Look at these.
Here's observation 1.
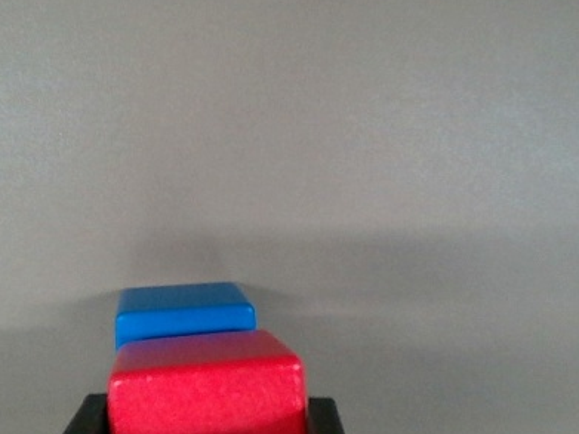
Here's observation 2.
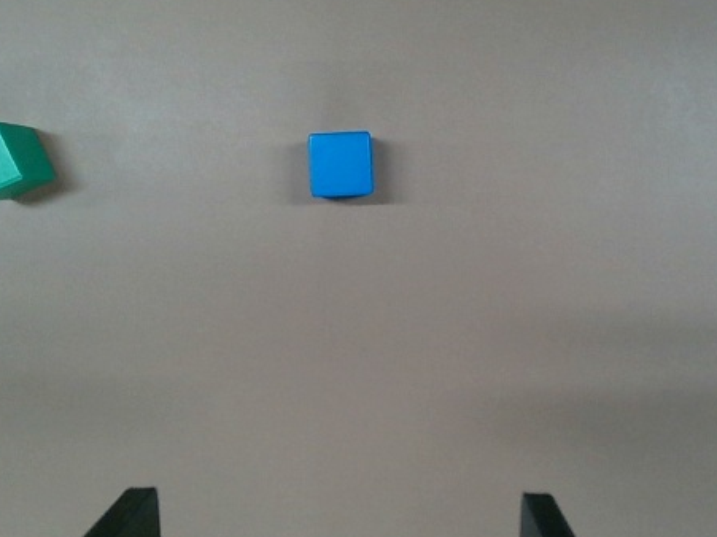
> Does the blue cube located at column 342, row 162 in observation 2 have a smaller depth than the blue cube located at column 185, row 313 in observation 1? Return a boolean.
false
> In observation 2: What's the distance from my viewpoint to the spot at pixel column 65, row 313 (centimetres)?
57.7cm
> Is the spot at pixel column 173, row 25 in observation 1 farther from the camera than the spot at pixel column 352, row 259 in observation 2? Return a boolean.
false
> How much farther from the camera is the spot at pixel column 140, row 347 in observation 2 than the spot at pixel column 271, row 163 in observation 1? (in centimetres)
32.4cm
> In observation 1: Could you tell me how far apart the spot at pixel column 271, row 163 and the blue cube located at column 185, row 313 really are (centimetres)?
8.5cm
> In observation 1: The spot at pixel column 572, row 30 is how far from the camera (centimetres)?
27.9cm
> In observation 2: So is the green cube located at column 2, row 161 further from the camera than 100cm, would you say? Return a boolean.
false
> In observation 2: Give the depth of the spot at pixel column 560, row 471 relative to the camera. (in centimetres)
56.2cm
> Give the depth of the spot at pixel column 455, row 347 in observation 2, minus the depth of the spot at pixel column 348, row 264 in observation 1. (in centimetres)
29.2cm
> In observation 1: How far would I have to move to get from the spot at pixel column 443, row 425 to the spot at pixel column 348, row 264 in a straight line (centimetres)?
9.3cm
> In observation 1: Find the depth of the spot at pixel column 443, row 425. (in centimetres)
27.7cm
